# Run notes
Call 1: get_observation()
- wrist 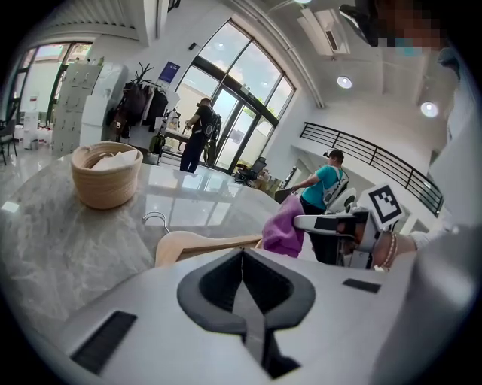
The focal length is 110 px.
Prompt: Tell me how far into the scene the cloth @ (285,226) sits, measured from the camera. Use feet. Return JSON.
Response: {"result_ft": 0.7}

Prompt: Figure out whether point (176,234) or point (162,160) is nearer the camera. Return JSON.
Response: {"result": "point (176,234)"}

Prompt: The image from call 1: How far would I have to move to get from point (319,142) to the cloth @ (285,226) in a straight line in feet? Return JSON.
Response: {"result_ft": 17.0}

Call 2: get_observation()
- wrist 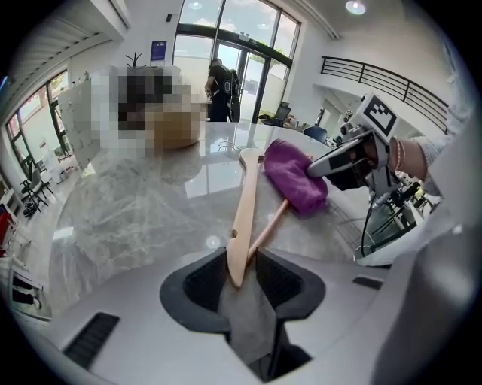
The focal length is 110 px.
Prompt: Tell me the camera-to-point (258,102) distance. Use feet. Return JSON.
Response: {"result_ft": 9.7}

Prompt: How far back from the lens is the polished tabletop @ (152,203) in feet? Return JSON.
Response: {"result_ft": 0.4}

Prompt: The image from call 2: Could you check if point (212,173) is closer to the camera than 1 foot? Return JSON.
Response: {"result": true}

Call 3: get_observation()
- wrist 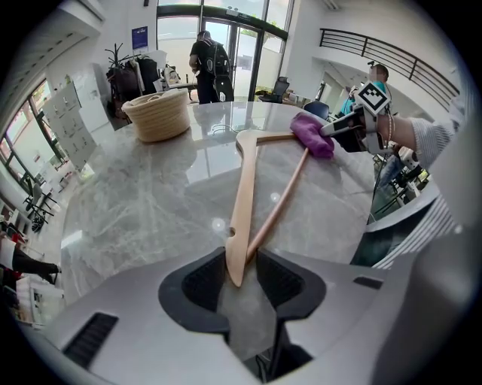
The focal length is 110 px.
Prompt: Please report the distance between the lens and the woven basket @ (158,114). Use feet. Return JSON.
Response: {"result_ft": 0.5}

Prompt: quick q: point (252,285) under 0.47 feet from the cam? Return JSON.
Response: {"result": true}

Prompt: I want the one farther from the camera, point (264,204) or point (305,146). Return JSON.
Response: {"result": "point (305,146)"}

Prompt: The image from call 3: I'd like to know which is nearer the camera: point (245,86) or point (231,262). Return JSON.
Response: {"result": "point (231,262)"}

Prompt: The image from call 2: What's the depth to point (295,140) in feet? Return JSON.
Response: {"result_ft": 1.8}

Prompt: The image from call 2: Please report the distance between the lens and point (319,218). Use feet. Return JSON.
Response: {"result_ft": 0.5}

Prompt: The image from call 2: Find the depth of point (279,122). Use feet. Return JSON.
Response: {"result_ft": 9.1}

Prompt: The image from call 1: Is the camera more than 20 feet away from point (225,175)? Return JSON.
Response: {"result": false}

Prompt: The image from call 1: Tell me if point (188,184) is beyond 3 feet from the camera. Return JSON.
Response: {"result": false}

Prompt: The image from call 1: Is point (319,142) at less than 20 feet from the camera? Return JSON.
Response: {"result": true}

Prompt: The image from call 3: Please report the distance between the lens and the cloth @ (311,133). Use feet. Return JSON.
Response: {"result_ft": 0.8}

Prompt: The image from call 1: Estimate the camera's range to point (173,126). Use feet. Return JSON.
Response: {"result_ft": 6.5}

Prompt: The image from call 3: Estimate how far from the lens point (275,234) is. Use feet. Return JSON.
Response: {"result_ft": 0.4}

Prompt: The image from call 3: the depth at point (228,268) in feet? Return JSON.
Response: {"result_ft": 0.3}

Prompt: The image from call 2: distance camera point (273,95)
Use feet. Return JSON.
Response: {"result_ft": 9.6}

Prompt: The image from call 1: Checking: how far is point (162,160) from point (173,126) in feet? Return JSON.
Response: {"result_ft": 2.5}

